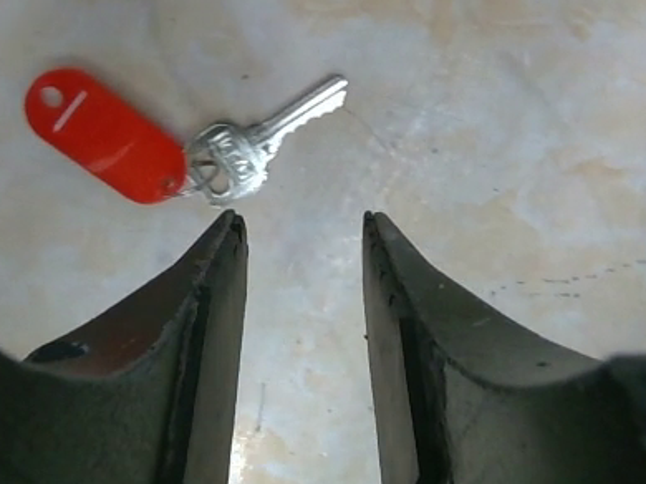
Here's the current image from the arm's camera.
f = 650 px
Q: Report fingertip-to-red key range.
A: 7 cm
